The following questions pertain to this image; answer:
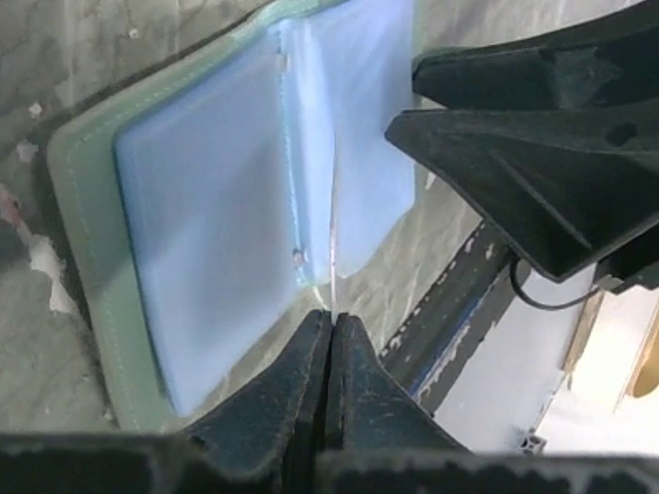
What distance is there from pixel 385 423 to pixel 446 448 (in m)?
0.01

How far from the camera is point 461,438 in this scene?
1.723 ft

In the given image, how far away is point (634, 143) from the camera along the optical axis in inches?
6.73

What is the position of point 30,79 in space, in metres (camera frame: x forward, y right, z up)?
(0.134, -0.060, 0.034)

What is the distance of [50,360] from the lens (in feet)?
0.53

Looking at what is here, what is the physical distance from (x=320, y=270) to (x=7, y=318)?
0.11m

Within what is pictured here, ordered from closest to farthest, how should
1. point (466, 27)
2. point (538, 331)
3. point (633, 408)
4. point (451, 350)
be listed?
point (466, 27) → point (451, 350) → point (538, 331) → point (633, 408)

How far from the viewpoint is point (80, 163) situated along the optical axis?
0.464 feet

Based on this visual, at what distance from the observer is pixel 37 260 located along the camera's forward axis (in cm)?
14.9

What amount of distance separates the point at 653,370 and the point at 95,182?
100.1 centimetres

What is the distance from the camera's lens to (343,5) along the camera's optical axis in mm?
197

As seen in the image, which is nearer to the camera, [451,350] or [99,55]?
[99,55]

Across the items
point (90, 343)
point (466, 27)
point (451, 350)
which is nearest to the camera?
point (90, 343)

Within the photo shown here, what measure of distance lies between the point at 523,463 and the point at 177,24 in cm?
14.8

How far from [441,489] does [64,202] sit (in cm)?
13.3

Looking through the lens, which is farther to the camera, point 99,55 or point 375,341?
point 375,341

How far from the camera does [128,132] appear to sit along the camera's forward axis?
0.14m

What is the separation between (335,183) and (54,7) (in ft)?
0.35

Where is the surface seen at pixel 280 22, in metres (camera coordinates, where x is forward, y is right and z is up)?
(0.181, -0.013, 0.062)

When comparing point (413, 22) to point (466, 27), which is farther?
point (466, 27)

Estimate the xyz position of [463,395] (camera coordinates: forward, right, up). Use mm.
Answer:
(480, 100, -110)

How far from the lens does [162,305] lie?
0.17 meters

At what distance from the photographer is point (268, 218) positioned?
202 millimetres
